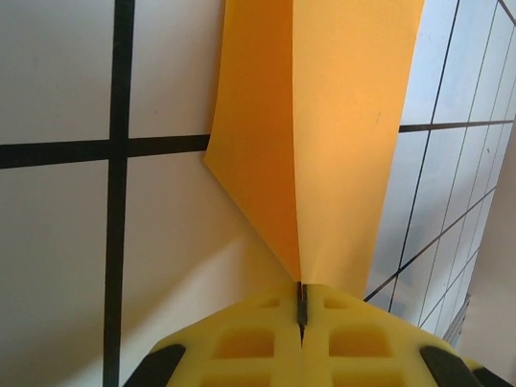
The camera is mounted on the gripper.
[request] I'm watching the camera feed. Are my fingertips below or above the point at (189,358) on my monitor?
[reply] above
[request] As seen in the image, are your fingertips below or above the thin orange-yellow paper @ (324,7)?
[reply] below
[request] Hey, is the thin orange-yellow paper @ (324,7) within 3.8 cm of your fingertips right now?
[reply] no
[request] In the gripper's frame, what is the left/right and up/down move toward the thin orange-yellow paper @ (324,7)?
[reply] right 0.7 cm, then up 6.4 cm
